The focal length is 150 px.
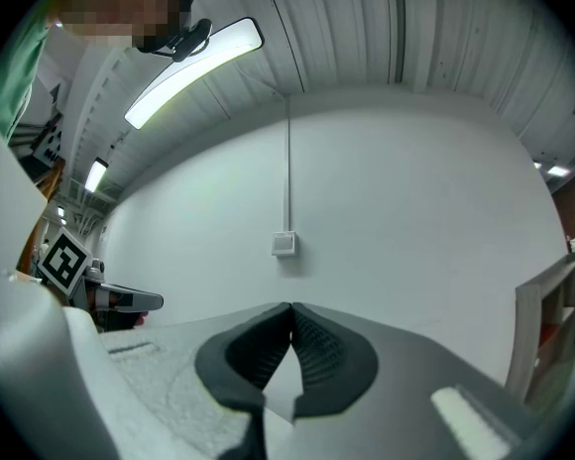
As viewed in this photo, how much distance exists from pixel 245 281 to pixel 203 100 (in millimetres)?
1557

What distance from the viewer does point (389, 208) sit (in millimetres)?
498

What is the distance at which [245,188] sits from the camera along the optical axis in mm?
760

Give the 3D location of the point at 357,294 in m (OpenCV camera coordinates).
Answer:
(0.229, 0.215, 0.442)

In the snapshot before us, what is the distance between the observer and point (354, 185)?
1.881ft

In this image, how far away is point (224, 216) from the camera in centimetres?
74.0

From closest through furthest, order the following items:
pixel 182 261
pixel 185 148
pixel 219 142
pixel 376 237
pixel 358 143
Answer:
pixel 376 237 → pixel 358 143 → pixel 182 261 → pixel 219 142 → pixel 185 148

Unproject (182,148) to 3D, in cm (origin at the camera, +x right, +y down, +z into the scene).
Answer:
(-113.9, -88.2, 132.0)

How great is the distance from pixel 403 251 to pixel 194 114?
190.1 cm

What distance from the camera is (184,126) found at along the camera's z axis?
121.0 centimetres

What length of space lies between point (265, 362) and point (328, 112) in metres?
1.133

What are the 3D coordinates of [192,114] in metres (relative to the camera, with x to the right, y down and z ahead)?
(-0.934, -1.125, 1.109)

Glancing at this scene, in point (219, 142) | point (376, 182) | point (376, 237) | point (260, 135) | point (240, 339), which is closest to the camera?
point (240, 339)

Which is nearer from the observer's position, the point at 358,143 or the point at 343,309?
the point at 343,309

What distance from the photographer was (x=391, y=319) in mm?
379

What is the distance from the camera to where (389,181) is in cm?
53.0

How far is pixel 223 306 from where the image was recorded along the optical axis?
0.576m

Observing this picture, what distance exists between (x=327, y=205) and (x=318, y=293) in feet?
1.103

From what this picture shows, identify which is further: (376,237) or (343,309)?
(376,237)

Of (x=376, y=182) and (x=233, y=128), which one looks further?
(x=233, y=128)

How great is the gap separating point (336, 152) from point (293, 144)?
0.250 m

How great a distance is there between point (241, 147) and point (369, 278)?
1045 millimetres

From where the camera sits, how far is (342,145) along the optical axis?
66.5 cm
